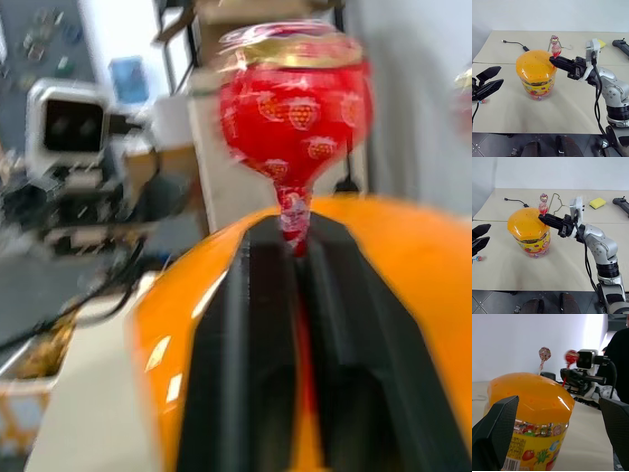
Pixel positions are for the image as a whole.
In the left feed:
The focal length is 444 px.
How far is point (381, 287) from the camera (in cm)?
7.1
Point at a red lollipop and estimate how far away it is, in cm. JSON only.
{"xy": [295, 119], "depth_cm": 8.2}
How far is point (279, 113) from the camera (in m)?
0.082
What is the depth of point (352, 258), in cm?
7.8
